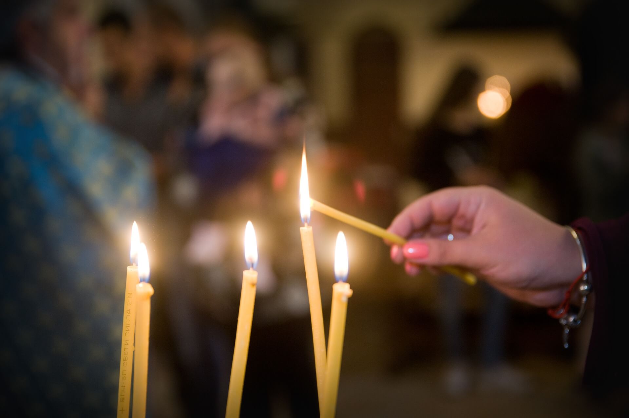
How long is the silver bracelet at (583, 292) please?
Answer: The actual length of the silver bracelet at (583, 292) is close to 2.6 inches.
